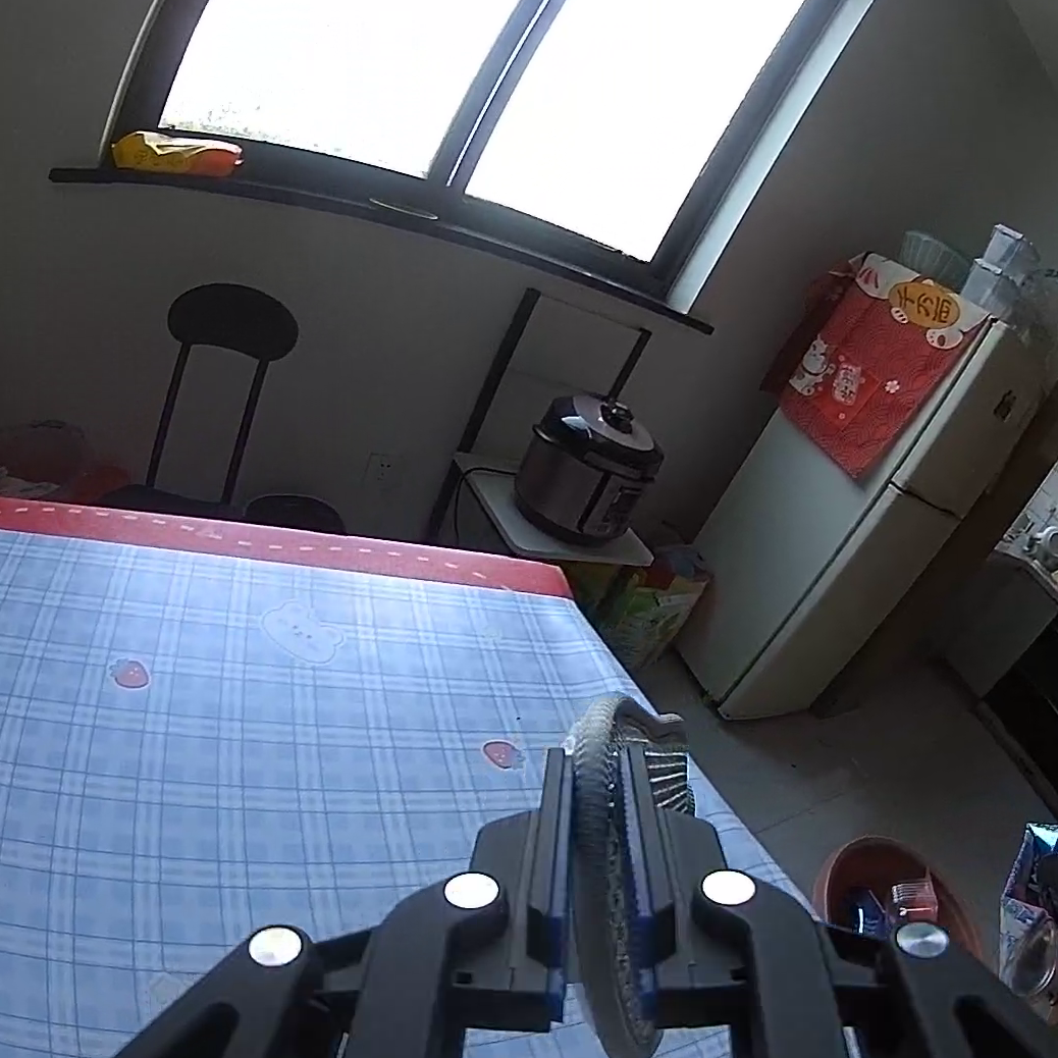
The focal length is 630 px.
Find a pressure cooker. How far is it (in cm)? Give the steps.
Location: (593, 461)
Edges: (553, 534), (619, 402)
Size in pixels = √((619 − 553)² + (534 − 402)²) = 148 px
Real size ≈ 31.7 cm
Depth = focal length × real size / size in pixels = 630 × 31.7 / 148 = 134.9 cm
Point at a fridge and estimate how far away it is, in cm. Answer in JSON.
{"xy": [808, 553], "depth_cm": 161.8}
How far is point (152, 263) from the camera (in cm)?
79.9
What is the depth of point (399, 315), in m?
1.166
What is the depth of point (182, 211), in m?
0.765
